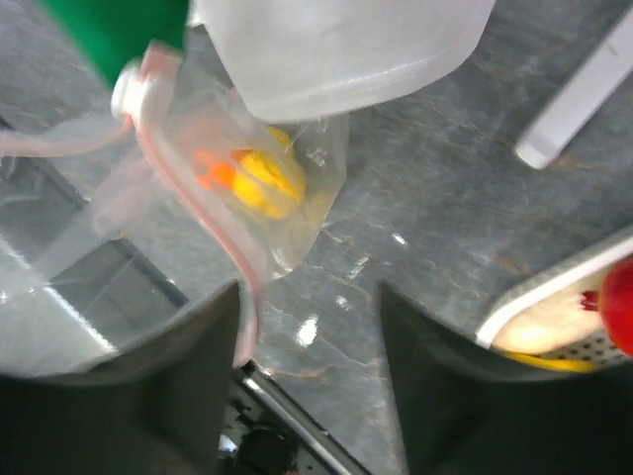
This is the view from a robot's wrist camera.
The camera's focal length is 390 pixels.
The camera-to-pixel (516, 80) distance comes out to 33.1 centimeters.
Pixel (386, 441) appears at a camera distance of 43.1 centimeters.
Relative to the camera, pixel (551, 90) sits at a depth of 32.6 centimeters.
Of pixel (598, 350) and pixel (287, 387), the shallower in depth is pixel (598, 350).
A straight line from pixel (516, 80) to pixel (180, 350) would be 35.9 centimeters long.
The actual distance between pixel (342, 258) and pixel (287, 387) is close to 17.1 centimeters.
